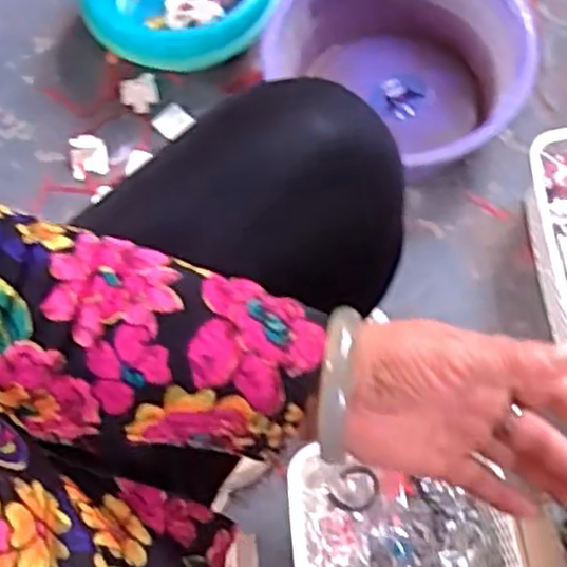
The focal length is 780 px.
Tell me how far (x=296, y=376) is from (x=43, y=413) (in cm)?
11.5

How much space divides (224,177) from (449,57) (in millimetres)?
599

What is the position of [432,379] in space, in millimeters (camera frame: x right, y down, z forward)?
(66, 43, 338)

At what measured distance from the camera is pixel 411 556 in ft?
2.302

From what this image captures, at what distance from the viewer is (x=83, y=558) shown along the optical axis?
0.897ft

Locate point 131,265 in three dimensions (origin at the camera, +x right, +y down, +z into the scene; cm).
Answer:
(-7.0, -0.7, 36.5)

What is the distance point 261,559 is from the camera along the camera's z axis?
2.464ft

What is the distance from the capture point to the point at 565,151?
82.1 centimetres

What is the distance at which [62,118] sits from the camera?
102.0 cm

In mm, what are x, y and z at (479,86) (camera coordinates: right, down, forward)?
(233, -231, 934)

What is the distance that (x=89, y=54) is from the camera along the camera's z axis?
1.024 meters

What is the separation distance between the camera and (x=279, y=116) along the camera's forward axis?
0.416m

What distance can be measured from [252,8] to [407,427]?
0.712m

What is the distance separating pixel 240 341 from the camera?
350 mm

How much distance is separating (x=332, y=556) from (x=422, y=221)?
399mm

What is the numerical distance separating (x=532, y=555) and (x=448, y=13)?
23.60 inches

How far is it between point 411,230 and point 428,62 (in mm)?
206

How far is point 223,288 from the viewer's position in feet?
1.225
